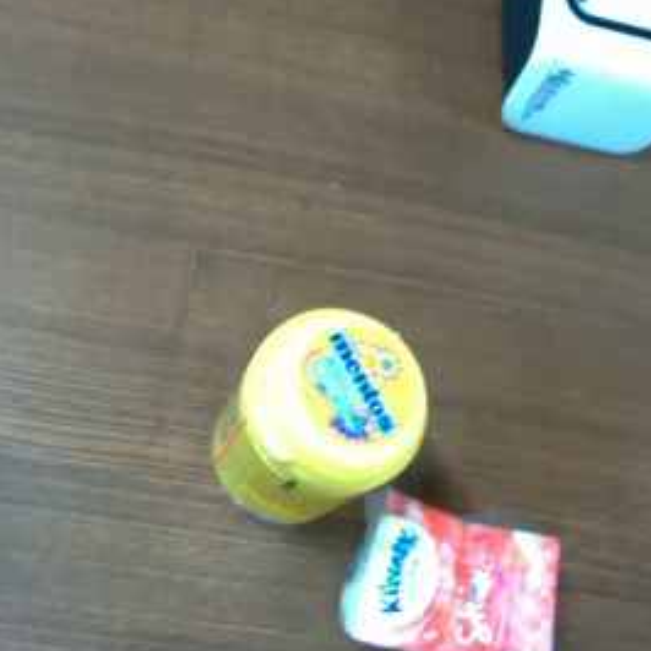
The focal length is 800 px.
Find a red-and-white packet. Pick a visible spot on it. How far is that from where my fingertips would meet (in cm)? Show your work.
Where the fingertips would meet: at (259, 542), depth ~ 9.5 cm
Red-and-white packet: at (449, 591), depth ~ 27.9 cm
Ahead = object depth - fingertip depth = 27.9 - 9.5 = 18.4 cm
Right of the fingertips ~ 6.5 cm
Down from the fingertips ~ 8.3 cm
Distance = sqrt(ahead**2 + right**2 + down**2) = sqrt(18.4**2 + 6.5**2 + 8.3**2) = 21.2 cm
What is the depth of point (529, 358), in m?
0.364
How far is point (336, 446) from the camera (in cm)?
23.0
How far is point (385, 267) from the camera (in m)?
0.369
